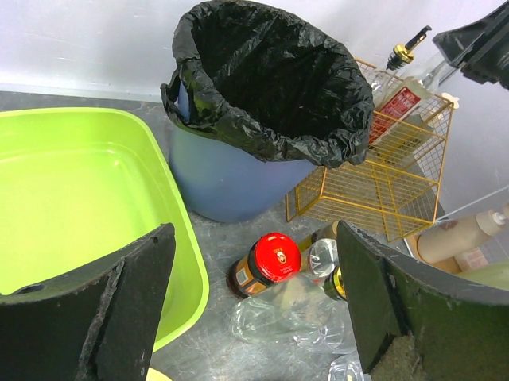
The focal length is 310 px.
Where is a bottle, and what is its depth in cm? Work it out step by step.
Pixel: (453, 237)
Endpoints: (460, 218), (471, 249)
Span in the image = √((471 − 460)² + (249 − 218)²) = 33 px
Real span ≈ 6.2 cm
Depth = focal length × real span / span in the image = 310 × 6.2 / 33 = 58.2 cm
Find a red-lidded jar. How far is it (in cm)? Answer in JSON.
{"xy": [273, 259], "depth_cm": 40.0}
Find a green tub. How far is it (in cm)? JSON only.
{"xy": [87, 182], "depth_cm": 48.7}
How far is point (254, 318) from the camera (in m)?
0.44
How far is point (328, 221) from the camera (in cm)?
65.1
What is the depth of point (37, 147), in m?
0.47
